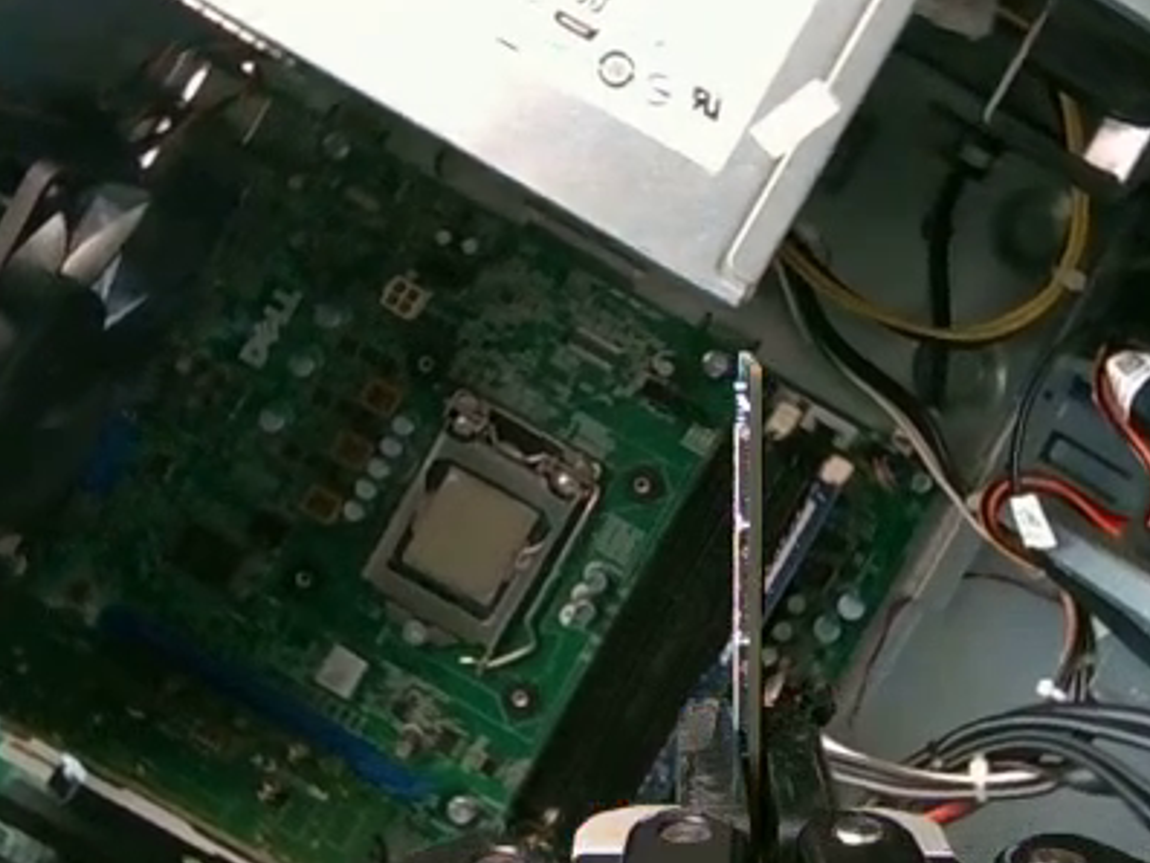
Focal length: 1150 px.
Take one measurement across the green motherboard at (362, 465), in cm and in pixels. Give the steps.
Real span: about 18.5 cm
Endpoints: (105, 780), (550, 235)
Span in the image = sqrt((550 - 105)^2 + (780 - 235)^2) = 704 px
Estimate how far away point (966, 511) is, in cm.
34.1
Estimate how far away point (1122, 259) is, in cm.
35.8
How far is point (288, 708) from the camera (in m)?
0.34
